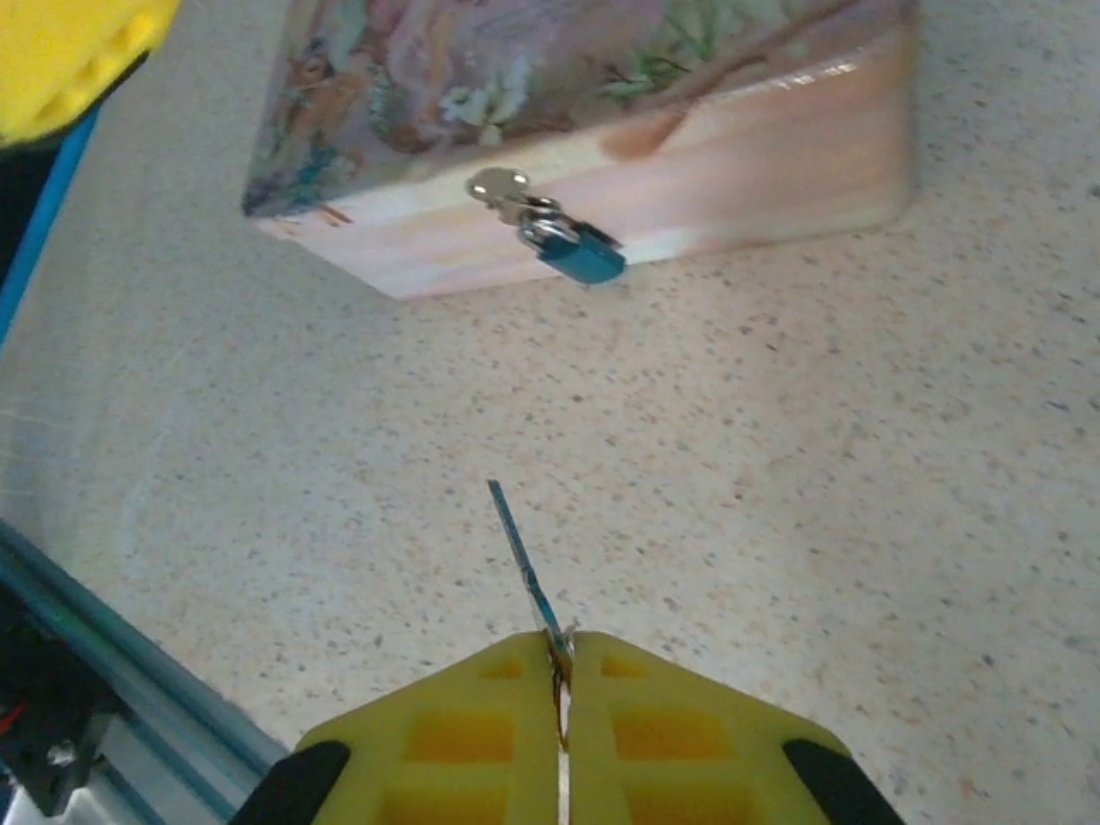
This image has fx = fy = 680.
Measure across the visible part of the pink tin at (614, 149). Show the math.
Actual size ≈ 24.6 cm
Edges: (256, 149), (915, 149)
Size in the image = 915 - 256 = 659 px
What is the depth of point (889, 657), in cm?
19.9
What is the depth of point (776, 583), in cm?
22.0
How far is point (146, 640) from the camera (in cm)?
37.3
